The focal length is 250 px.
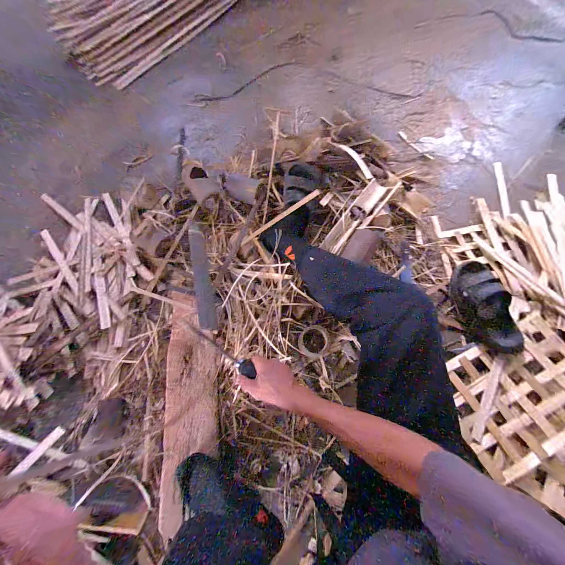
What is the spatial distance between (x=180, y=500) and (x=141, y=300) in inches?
18.82

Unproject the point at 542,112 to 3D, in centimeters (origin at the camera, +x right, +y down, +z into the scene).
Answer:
(99.7, -65.0, 94.6)

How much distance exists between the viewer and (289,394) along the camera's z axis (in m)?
0.614

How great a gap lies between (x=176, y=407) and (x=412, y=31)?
1.836 metres

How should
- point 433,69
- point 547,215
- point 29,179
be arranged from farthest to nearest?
point 433,69
point 547,215
point 29,179

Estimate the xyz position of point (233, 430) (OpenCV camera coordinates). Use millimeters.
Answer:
(-113, 344, 572)

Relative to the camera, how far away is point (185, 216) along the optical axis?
77.4 cm

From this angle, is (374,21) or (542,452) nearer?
(542,452)

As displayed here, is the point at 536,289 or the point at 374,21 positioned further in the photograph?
the point at 374,21

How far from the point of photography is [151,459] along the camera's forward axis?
1.820 feet

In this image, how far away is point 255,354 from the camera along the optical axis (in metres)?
0.598

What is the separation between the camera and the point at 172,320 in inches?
26.23

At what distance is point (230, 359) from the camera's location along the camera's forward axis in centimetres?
60.8

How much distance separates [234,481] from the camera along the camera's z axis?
1.813ft

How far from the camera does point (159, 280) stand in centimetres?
71.2

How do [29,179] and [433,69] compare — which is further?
[433,69]

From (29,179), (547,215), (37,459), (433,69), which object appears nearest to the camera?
(37,459)

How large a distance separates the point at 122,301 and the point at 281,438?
54.0 centimetres

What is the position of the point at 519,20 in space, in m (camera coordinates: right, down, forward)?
(1.246, -1.380, 1.299)

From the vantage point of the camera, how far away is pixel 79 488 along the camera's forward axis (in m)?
0.546

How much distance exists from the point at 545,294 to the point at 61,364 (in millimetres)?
1301

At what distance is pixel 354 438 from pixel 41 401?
0.758m

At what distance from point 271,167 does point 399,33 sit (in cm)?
112.0
